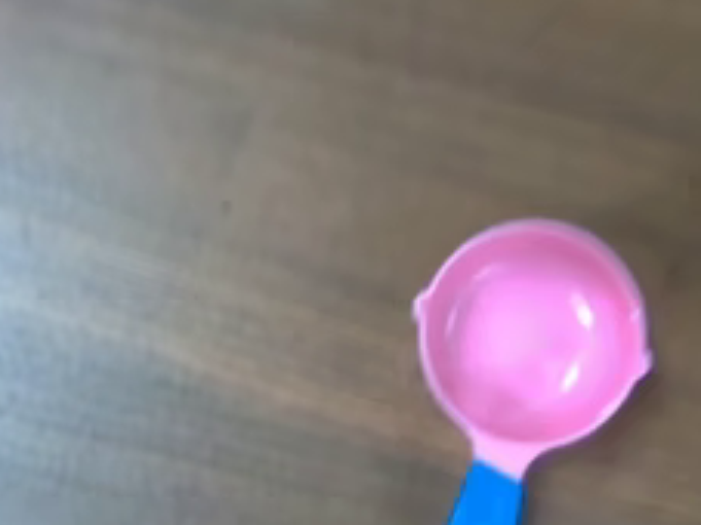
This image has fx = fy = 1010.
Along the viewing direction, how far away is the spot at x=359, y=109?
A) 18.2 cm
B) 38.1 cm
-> B
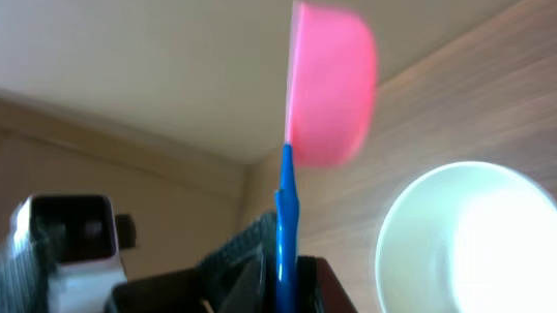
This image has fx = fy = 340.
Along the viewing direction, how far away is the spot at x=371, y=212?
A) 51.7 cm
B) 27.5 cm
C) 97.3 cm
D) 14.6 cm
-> A
